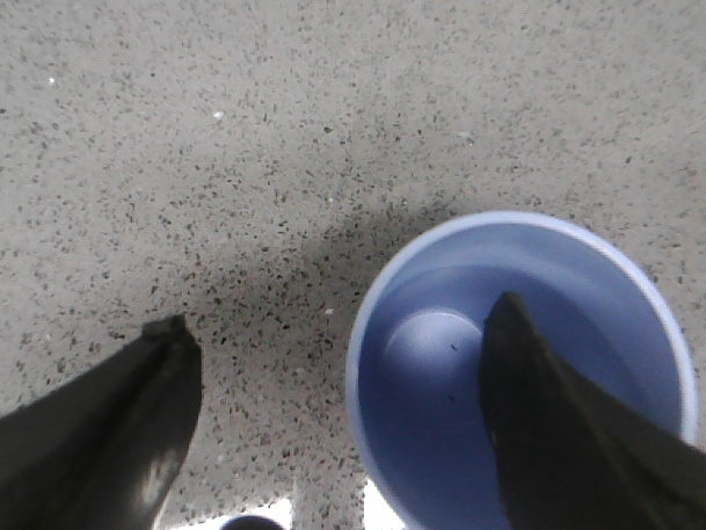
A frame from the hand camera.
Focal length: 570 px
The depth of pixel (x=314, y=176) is 0.247 metres.
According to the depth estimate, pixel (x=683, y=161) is 0.253 metres from the camera.
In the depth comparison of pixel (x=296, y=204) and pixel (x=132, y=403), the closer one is pixel (x=132, y=403).
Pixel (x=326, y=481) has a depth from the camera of 0.226 metres.
